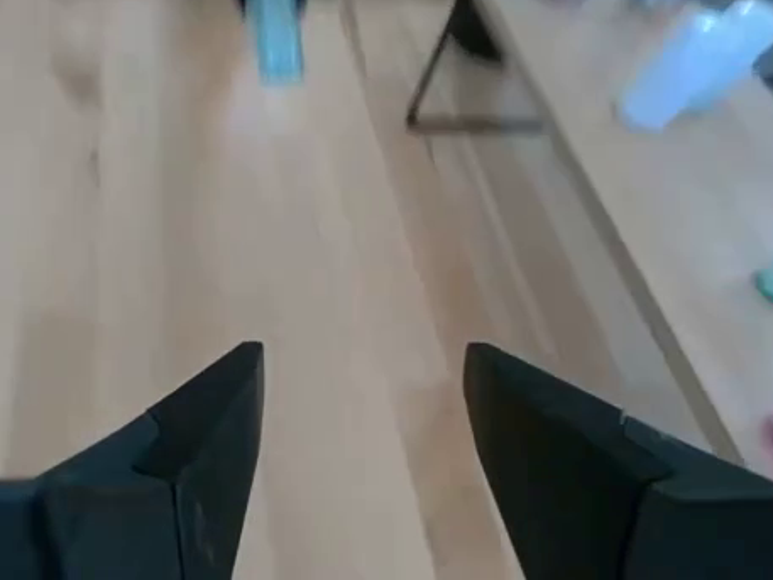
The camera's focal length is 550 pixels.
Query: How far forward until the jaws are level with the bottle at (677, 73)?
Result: 0.229 metres
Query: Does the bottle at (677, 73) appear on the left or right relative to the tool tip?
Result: Right
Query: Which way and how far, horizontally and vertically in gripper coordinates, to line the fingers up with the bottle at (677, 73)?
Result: 0.195 metres right, 0.052 metres up
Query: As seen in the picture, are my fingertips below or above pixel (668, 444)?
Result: Above
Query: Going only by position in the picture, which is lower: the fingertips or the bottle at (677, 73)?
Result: The fingertips
